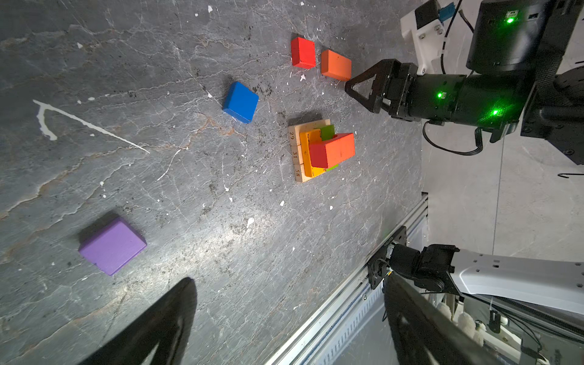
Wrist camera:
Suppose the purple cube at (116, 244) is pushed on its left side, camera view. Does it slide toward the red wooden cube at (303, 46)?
yes

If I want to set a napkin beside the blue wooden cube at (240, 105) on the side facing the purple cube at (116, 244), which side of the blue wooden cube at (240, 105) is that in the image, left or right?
left

